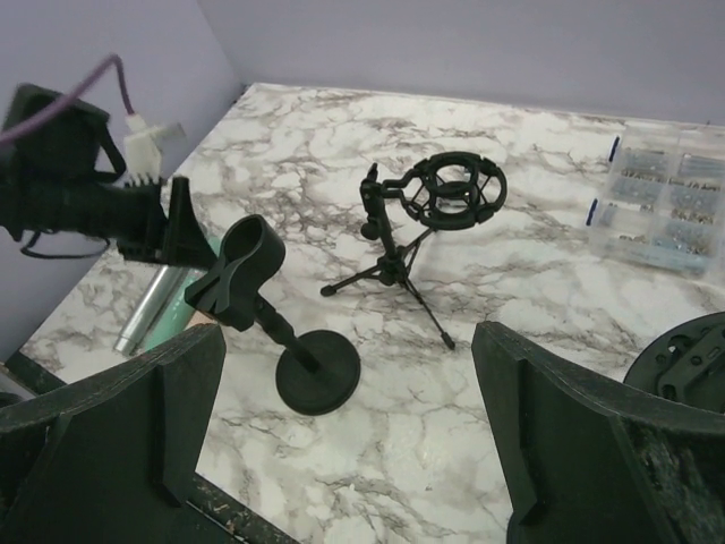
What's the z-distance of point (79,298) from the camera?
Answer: Somewhere near 0.756 meters.
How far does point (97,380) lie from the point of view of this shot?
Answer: Roughly 0.095 meters.
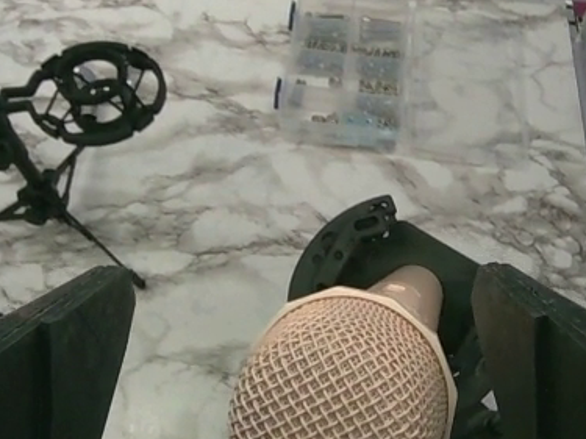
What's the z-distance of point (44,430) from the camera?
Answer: Somewhere near 0.106 meters.
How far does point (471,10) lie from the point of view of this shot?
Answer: Roughly 0.763 meters.
